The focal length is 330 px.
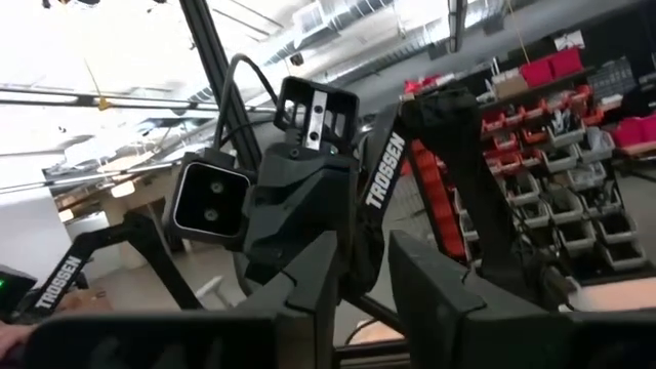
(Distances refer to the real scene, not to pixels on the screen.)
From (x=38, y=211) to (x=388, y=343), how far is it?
18.166ft

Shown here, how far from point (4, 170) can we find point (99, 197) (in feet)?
3.454

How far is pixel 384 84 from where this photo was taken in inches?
186.30

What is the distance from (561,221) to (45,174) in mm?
5834

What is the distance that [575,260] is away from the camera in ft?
5.966

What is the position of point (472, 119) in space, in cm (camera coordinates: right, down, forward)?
(18.2, -8.5, 41.9)

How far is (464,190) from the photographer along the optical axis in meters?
0.459

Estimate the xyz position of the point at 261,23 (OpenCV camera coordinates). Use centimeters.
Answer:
(-72.8, -176.9, 356.2)

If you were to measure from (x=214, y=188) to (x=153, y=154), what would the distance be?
5.331m

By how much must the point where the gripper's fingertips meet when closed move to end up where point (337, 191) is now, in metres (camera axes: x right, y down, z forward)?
(-0.007, -0.016, 0.033)

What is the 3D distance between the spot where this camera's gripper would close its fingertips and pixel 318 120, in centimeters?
13.6

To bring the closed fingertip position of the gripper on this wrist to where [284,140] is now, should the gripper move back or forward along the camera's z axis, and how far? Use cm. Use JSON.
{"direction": "forward", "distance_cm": 10.8}

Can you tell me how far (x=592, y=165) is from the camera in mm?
1712

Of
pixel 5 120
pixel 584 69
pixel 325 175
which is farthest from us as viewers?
pixel 5 120

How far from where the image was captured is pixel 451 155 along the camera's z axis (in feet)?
1.431

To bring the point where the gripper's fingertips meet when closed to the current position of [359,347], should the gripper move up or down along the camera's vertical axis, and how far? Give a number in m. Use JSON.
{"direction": "down", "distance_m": 0.290}

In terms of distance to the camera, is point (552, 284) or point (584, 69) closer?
point (552, 284)

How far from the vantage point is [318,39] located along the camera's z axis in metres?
3.906

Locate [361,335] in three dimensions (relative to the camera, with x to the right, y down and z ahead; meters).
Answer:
(0.067, 0.309, 0.683)

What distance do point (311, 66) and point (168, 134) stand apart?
7.596ft

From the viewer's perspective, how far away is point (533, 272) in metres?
0.460

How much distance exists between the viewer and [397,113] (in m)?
0.375

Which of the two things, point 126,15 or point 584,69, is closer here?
point 584,69

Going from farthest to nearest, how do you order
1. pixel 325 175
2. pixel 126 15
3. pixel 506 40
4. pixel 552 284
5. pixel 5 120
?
pixel 506 40, pixel 5 120, pixel 126 15, pixel 552 284, pixel 325 175

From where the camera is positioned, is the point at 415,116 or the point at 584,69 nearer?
the point at 415,116

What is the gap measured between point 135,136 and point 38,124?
42.28 inches

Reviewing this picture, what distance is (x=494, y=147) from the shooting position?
197.3 cm
